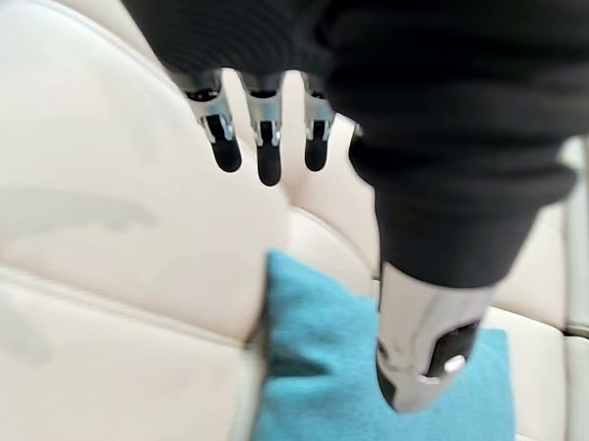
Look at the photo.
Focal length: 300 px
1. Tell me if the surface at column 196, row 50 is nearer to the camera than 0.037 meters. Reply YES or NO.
NO
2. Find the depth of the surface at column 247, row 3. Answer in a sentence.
It's roughly 0.06 meters from the lens.
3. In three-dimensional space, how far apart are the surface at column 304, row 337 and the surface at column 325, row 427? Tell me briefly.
About 0.07 meters.
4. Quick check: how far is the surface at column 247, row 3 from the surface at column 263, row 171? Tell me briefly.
0.12 meters
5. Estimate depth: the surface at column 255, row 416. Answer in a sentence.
The surface at column 255, row 416 sits about 0.28 meters away.
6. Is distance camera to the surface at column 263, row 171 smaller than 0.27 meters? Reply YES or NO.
YES
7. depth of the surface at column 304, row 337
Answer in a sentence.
It's roughly 0.28 meters from the lens.
